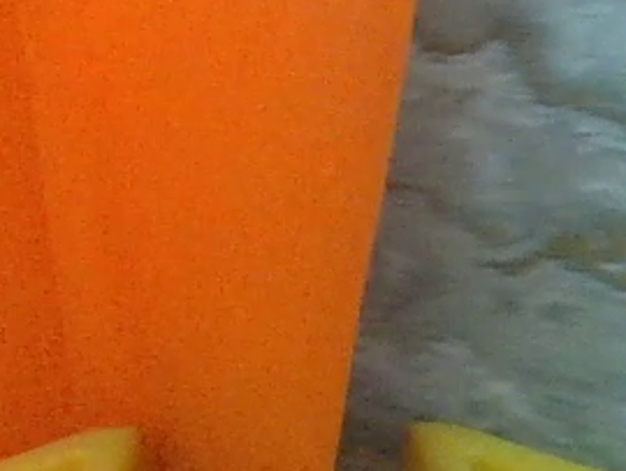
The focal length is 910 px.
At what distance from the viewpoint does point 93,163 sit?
0.299 ft

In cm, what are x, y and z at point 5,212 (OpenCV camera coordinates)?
(-3.3, -0.3, 9.7)

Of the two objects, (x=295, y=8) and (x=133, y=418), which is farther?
(x=133, y=418)

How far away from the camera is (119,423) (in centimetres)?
9.9

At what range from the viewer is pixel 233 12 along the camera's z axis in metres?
0.077

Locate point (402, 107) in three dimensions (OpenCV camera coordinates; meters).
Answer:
(0.009, -0.013, 0.089)

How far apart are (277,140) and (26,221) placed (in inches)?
1.40

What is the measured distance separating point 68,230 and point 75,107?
14mm

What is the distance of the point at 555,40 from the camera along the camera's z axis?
8.4cm

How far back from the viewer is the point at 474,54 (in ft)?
0.282

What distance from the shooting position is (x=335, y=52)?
7.6 centimetres

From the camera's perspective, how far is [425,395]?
9.6 cm

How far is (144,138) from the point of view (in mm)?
85

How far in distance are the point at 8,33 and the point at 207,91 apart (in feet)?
0.090

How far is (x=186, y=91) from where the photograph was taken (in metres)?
0.081

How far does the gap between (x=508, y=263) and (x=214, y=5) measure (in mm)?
38

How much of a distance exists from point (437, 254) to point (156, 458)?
36 millimetres

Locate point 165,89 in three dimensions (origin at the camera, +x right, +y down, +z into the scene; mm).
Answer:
(-14, -13, 82)

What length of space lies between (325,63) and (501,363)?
1.43 inches
